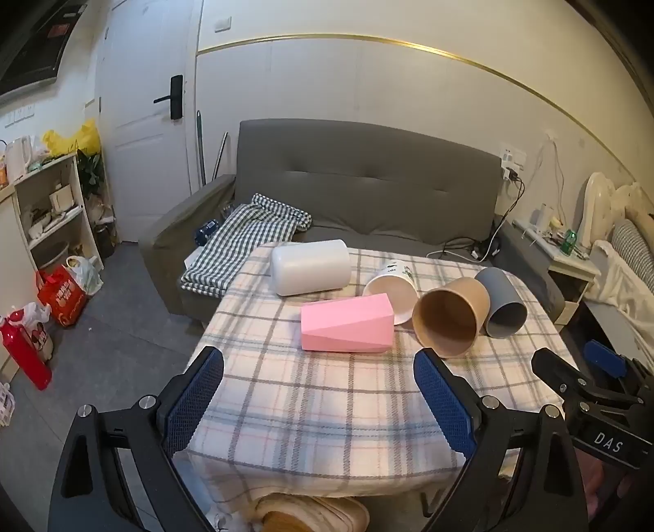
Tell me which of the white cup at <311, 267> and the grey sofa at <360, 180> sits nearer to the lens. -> white cup
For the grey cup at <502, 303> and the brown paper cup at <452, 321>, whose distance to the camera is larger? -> brown paper cup
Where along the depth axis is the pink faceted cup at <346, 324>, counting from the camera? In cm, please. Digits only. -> 24.9
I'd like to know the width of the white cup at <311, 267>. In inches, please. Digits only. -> 2.7
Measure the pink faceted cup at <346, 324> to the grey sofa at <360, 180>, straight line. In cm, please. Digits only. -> 83.0
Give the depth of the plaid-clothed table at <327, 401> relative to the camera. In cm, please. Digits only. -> 22.7
